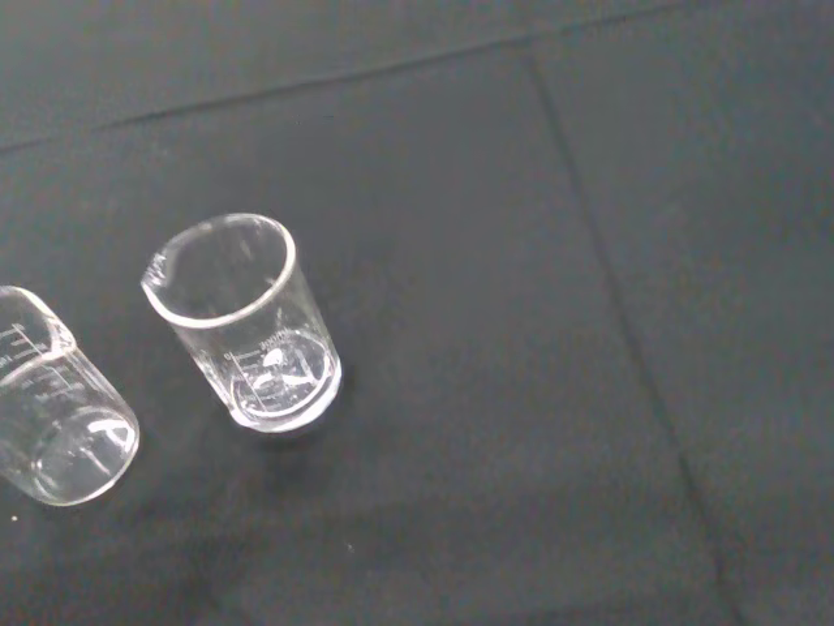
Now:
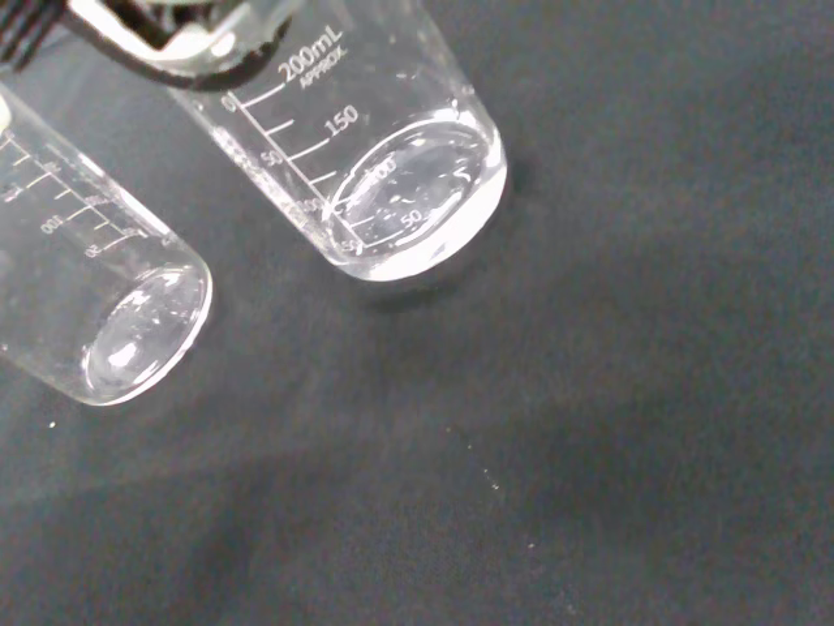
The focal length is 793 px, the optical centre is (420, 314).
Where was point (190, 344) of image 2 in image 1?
[128, 466]
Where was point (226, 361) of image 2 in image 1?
[161, 477]
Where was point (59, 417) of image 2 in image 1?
[19, 513]
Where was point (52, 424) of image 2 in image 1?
[14, 518]
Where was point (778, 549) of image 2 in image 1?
[473, 567]
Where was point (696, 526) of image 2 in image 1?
[442, 560]
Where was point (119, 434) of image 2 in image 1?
[81, 525]
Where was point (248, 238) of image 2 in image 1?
[159, 391]
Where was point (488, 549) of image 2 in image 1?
[348, 578]
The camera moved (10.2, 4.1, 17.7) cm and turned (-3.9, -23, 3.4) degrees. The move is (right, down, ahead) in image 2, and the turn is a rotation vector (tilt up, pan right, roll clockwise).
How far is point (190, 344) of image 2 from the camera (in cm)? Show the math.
Match in image 1: (128, 466)
Lens distortion: small
With the camera's turn undone = (128, 466) rotated by (3.9, 23, -3.4) degrees = (467, 410)
Disparity in x = 467 - 190 = 277 px
Pixels from centre = 467 - 420 = 47 px
Depth = (focal length * move right - pixels from centre * move ahead) / disparity = (793 * 10.2 - 47 * 17.7) / 277 = (8088.6 - 831.9) / 277 = 7256.7 / 277 = 26.2 cm
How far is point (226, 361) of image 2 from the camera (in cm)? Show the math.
Match in image 1: (161, 477)
Lens distortion: small
With the camera's turn undone = (161, 477) rotated by (3.9, 23, -3.4) degrees = (497, 420)
Disparity in x = 497 - 226 = 271 px
Pixels from centre = 497 - 420 = 77 px
Depth = (focal length * move right - pixels from centre * move ahead) / disparity = (793 * 10.2 - 77 * 17.7) / 271 = (8088.6 - 1362.9) / 271 = 6725.7 / 271 = 24.8 cm
